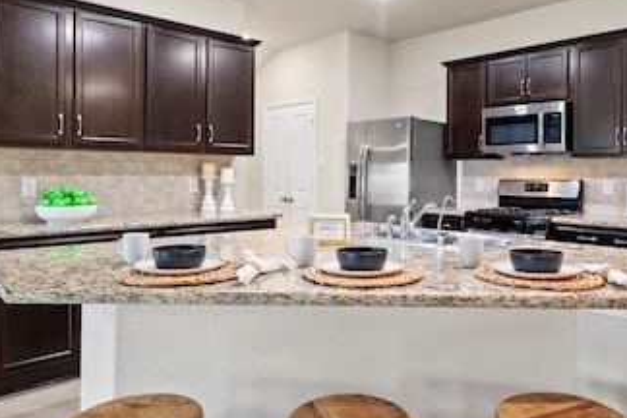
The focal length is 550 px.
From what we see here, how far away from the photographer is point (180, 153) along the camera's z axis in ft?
14.1

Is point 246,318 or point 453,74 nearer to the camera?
point 246,318

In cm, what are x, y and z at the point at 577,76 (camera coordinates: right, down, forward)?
(209, -105, 411)

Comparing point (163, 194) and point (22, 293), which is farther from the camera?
point (163, 194)

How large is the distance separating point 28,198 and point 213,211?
4.19 ft

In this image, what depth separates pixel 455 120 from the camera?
510 centimetres

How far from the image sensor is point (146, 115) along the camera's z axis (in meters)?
3.98

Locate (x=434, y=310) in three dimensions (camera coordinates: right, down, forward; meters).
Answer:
(0.40, 0.33, 1.80)

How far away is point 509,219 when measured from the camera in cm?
425

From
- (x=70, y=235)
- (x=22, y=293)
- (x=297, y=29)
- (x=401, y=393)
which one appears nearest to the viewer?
(x=22, y=293)

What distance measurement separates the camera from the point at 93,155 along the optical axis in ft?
13.4

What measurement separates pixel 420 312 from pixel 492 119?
3.35 m

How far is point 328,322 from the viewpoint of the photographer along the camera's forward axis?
185cm

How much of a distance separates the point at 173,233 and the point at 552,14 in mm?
3613

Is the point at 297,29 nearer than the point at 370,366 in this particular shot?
No

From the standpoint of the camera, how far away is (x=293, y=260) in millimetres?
1853

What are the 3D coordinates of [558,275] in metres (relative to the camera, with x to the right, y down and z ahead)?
(0.67, 0.18, 1.45)

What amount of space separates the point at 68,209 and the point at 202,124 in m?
1.18

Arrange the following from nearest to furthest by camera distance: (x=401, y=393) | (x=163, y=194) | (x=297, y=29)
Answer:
1. (x=401, y=393)
2. (x=163, y=194)
3. (x=297, y=29)

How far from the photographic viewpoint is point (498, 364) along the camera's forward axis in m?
1.80

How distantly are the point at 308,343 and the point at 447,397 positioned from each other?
0.50m

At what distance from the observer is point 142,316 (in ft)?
6.18

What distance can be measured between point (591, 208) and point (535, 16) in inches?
69.6
